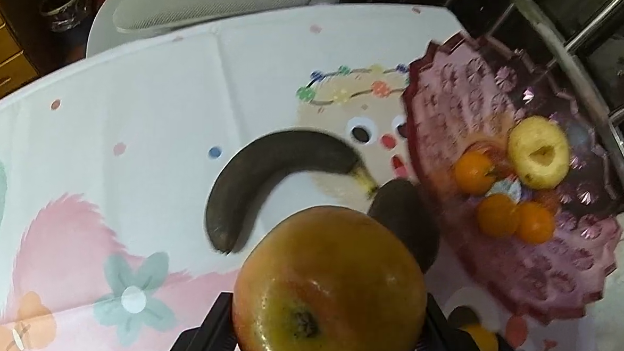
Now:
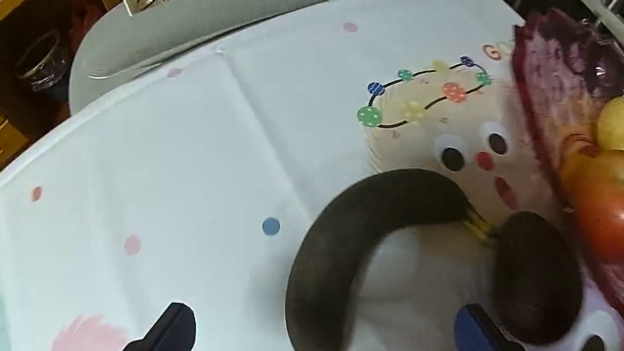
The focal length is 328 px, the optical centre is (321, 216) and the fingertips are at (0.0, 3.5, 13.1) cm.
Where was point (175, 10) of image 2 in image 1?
out of view
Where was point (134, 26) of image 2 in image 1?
out of view
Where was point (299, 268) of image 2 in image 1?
[221, 175]
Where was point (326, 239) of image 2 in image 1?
[243, 160]
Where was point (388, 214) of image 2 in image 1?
[291, 154]
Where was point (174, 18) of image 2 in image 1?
out of view
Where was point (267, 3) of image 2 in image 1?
[260, 0]
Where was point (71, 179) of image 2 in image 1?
[84, 100]
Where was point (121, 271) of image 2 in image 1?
[106, 166]
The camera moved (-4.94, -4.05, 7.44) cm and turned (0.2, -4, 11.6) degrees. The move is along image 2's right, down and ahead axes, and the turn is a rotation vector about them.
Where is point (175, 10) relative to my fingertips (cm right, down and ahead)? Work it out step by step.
Match in image 1: out of view, so can't triangulate
Depth by eye ≈ 20.9 cm
Right of the camera ≈ -11.8 cm
Down from the camera ≈ -16.8 cm
Offset = (right, down, depth) - fingertips = (-11.8, -16.8, 20.9) - (0.0, 3.5, 13.1) = (-11.8, -20.3, 7.8) cm
Between the fingers? no
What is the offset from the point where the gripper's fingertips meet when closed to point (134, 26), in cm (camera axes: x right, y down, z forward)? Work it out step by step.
Match in image 1: out of view, so can't triangulate
Depth by eye ≈ 20.0 cm
Right of the camera ≈ -15.1 cm
Down from the camera ≈ -15.3 cm
Offset = (right, down, depth) - fingertips = (-15.1, -15.3, 20.0) - (0.0, 3.5, 13.1) = (-15.1, -18.8, 6.9) cm
Between the fingers? no
